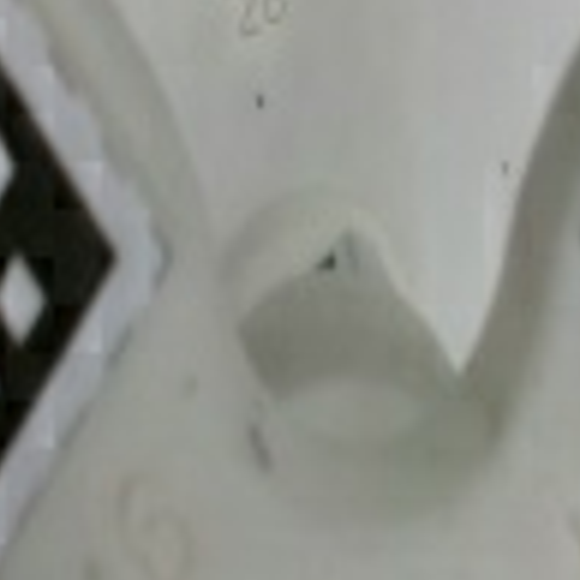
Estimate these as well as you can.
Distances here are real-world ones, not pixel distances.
measured distance the spot at pixel (62, 230) to the spot at pixel (218, 20) = 10.9 cm.
the spot at pixel (218, 20) depth from viewpoint = 16.2 cm.
the spot at pixel (313, 517) observed depth = 6.1 cm.
farther one between the spot at pixel (385, 44) and the spot at pixel (14, 272) = The spot at pixel (385, 44).
